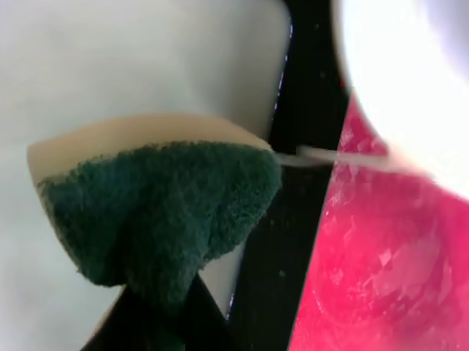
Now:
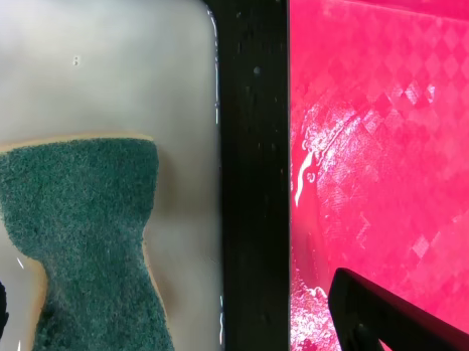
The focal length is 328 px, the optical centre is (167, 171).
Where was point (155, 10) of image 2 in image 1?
[250, 3]
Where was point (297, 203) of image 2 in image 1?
hidden
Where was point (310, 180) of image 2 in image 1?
hidden
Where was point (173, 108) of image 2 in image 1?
[243, 88]
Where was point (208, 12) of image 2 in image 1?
[288, 18]
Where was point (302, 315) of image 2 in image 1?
hidden
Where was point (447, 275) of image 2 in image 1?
[397, 285]
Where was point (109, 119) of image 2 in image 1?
[194, 82]
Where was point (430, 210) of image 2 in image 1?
[398, 229]
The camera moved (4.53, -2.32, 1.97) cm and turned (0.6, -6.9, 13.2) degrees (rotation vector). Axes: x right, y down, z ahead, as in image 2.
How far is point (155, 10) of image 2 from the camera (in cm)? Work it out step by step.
In image 1: (250, 3)
Lens distortion: small
Without the rotation = (250, 3) rotated by (-0.6, 6.9, -13.2) degrees = (251, -17)
Parallax in x = 251 − 155 = 96 px
Pixels from centre = 251 − 167 = 84 px
Depth = (focal length × move right − pixels from centre × move ahead) / parallax = (328 × 4.53 − 84 × 1.97) / 96 = (1485.84 − 165.48) / 96 = 1320.36 / 96 = 13.8 cm
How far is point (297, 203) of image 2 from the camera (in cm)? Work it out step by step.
In image 1: hidden, so can't triangulate
Depth ≈ 17.1 cm
